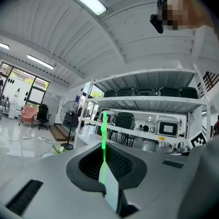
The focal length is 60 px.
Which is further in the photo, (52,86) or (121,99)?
(52,86)

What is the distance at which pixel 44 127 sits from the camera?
7.199 ft

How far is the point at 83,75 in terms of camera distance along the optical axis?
2.68 metres

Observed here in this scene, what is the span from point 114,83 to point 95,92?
4.16 m

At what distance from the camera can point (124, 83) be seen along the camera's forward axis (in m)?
1.24

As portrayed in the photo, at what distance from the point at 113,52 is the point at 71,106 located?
2160 millimetres

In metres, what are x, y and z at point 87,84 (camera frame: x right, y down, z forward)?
(-1.837, -2.174, 5.108)

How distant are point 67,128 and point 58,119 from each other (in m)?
0.90

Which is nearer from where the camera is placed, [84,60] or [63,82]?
[84,60]

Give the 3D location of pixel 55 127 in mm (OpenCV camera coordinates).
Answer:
(-2720, 946, 2577)

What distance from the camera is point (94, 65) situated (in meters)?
2.10

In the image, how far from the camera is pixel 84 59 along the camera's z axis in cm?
183.5

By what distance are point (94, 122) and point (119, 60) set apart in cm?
196.7

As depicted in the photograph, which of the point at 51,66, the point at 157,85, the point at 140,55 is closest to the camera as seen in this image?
the point at 157,85

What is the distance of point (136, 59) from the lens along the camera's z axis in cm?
152.5

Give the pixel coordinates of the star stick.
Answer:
(104, 133)

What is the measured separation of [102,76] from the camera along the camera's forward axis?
2157 millimetres

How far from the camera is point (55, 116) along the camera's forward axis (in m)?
2.89
